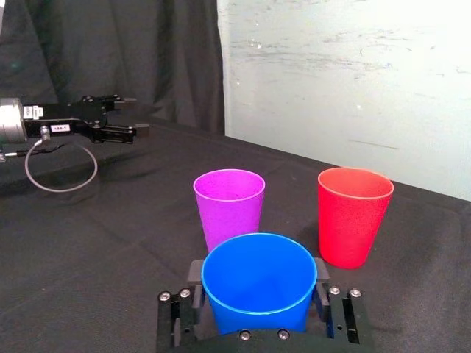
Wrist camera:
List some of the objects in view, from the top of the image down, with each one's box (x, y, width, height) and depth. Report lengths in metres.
- red plastic cup: [318, 168, 76, 101]; 0.234 m
- purple plastic cup: [193, 169, 73, 83]; 0.229 m

